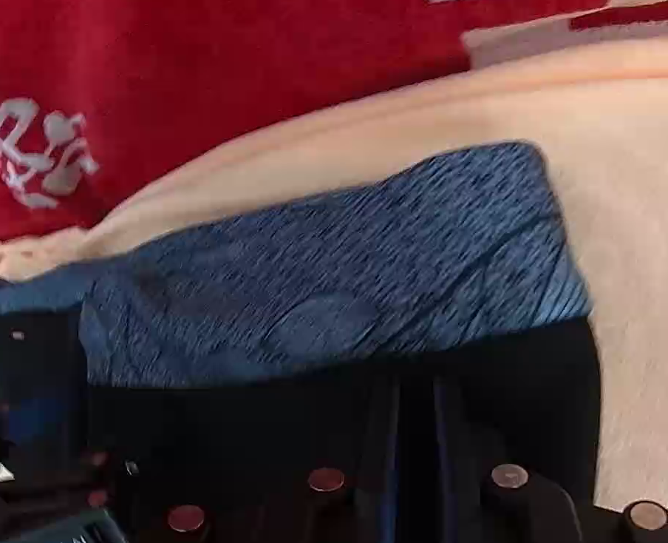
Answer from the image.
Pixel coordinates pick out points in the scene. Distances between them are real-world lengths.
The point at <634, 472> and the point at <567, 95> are 12.3 centimetres apart.
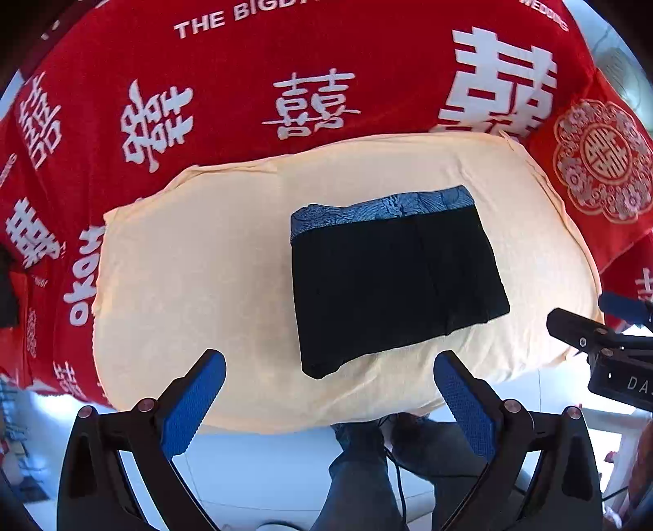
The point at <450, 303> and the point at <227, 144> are 48.6 centimetres apart.
